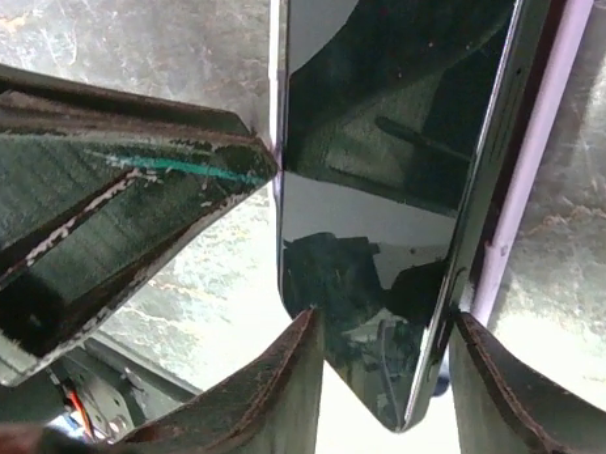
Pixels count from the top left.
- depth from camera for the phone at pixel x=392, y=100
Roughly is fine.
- 14 cm.
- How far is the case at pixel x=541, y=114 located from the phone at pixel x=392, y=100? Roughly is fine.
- 4 cm.
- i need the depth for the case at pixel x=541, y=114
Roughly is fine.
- 12 cm.
